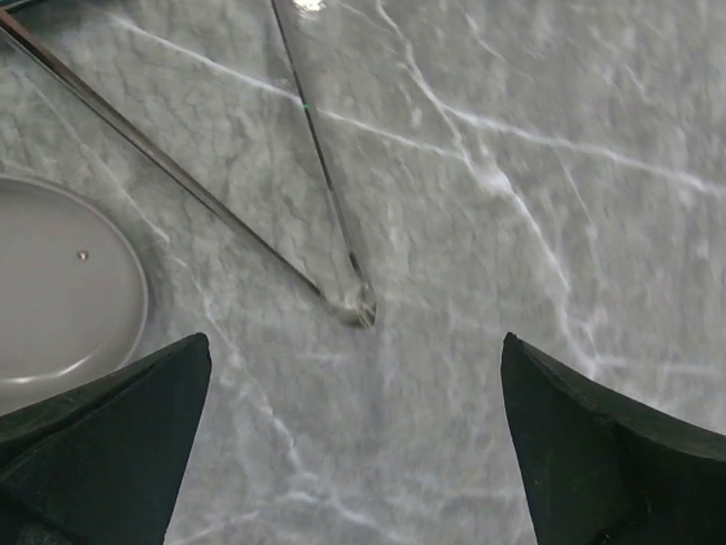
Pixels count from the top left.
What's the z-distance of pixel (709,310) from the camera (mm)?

319 mm

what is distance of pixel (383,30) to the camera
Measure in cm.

23.7 cm

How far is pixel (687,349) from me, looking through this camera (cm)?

32.6 cm

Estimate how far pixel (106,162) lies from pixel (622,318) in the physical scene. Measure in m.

0.297 m

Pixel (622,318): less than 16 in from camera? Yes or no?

yes

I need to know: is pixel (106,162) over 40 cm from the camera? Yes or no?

no

